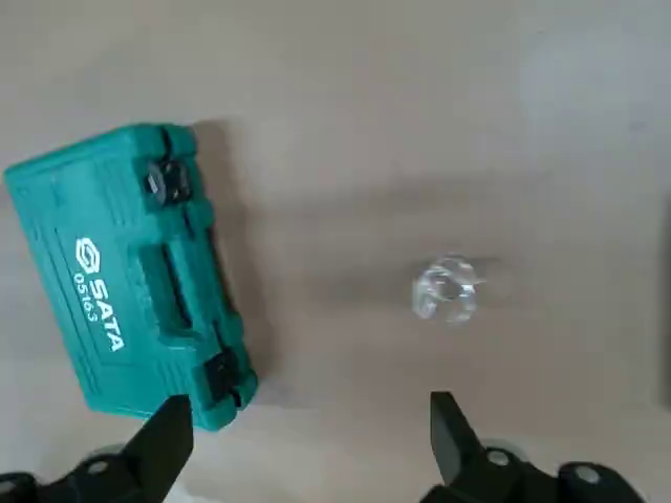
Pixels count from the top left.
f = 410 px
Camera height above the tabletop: 386 millimeters
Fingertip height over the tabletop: 266 millimeters
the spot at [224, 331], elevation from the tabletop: 43 millimeters
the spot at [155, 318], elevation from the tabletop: 87 millimeters
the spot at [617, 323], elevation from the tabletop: 0 millimeters
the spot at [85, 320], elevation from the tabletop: 83 millimeters
